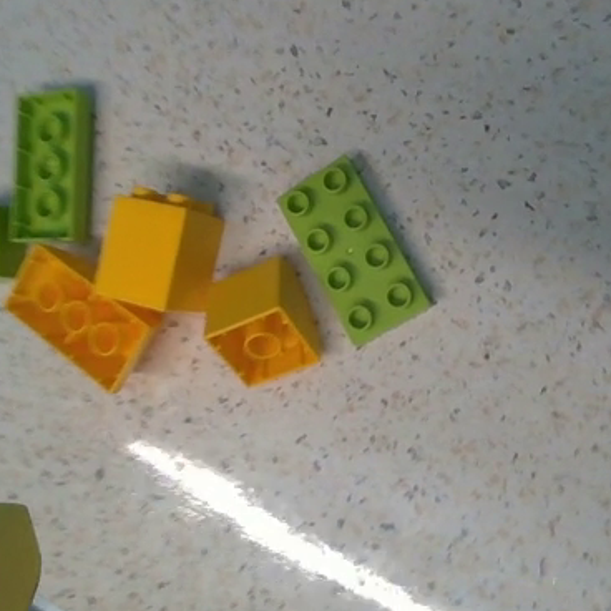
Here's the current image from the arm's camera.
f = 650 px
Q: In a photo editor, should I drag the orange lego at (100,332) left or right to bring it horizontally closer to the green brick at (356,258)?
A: right
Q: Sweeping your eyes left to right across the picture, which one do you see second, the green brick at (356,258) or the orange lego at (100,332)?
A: the green brick
